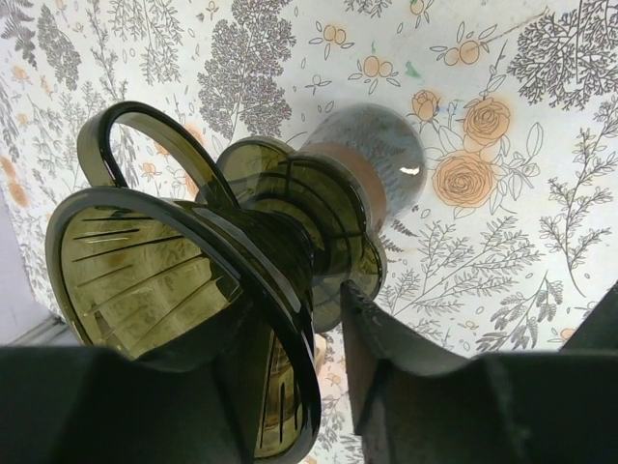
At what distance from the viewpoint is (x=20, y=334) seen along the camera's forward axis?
0.675m

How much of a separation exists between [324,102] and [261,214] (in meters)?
0.166

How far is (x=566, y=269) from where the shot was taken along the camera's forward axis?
252 millimetres

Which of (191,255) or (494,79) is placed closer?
(191,255)

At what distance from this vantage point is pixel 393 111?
10.14 inches

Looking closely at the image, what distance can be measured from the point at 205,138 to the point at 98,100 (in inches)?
5.37

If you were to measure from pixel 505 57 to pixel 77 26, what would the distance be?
369 millimetres

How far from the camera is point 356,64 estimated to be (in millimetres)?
254

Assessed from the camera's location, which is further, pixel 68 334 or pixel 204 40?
pixel 68 334

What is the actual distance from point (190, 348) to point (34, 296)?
76.3 cm

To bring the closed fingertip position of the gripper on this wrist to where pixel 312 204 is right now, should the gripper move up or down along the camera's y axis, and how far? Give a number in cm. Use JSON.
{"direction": "up", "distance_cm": 3.2}

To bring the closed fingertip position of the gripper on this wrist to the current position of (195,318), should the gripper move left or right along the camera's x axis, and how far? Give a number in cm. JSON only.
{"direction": "left", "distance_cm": 4.9}

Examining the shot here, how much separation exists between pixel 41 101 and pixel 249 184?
401 mm

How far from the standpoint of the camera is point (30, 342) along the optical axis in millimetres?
680

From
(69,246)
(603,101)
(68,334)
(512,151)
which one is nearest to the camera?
(69,246)

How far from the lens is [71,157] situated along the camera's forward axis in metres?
0.440

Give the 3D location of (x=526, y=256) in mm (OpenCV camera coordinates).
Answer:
(151, 15, 260)

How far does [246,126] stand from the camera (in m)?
0.315

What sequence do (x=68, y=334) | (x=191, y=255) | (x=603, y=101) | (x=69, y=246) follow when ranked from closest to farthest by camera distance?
1. (x=69, y=246)
2. (x=191, y=255)
3. (x=603, y=101)
4. (x=68, y=334)

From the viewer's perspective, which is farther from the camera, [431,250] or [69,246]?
[431,250]

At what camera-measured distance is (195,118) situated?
0.335 meters

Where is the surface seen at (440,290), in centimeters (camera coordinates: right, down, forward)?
(10.5, 4.4, 30.2)

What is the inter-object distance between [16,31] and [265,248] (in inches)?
17.97

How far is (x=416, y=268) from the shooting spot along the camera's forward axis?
30.3cm

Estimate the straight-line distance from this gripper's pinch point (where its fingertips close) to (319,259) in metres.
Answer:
0.019

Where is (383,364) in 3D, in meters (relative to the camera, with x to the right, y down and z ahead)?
(0.013, 0.023, 0.068)

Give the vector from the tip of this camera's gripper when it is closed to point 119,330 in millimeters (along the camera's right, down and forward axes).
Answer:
(-76, 19, 3)
